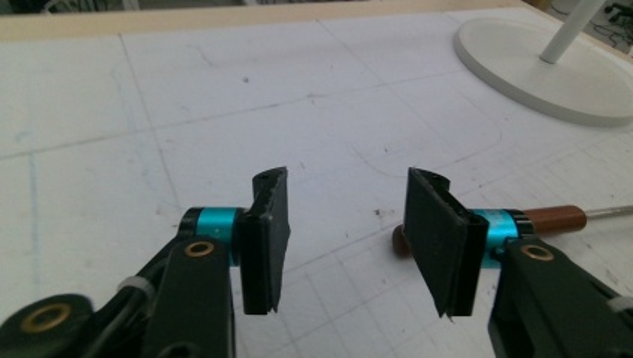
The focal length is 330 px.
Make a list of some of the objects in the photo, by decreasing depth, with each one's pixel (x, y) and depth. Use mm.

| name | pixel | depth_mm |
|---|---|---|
| white round stand | [585, 87] | 340 |
| wooden handle screwdriver | [545, 221] | 194 |

